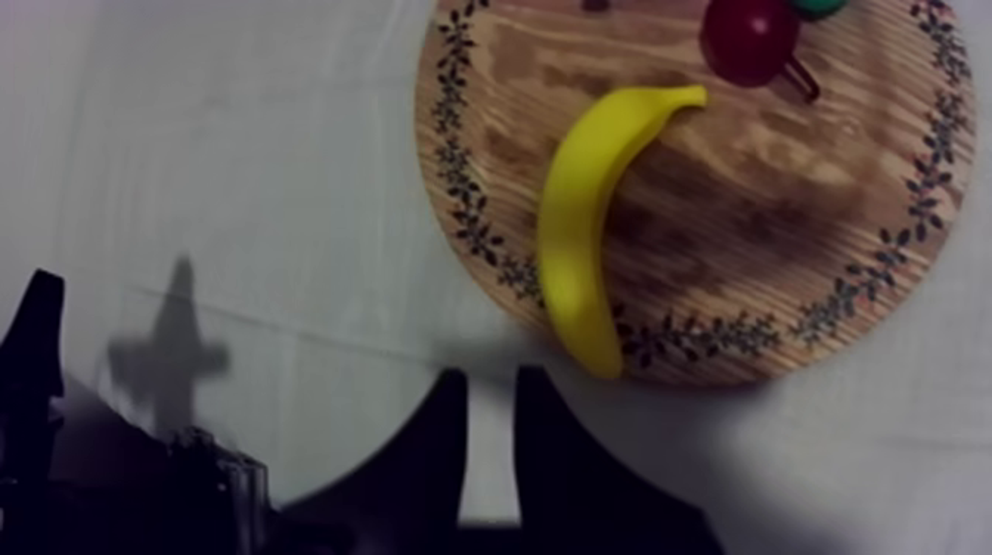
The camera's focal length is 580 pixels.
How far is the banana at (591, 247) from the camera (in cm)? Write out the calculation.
Real size ≈ 12.8 cm
Opposite edges: (562, 342), (643, 87)
Apparent size = √((643 - 562)² + (342 - 87)²) = 268 px
Distance from the camera = focal length · real size / apparent size = 580 · 12.8 / 268 = 27.7 cm
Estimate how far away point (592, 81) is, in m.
0.29
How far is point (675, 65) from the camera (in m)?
0.28
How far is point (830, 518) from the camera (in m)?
0.24
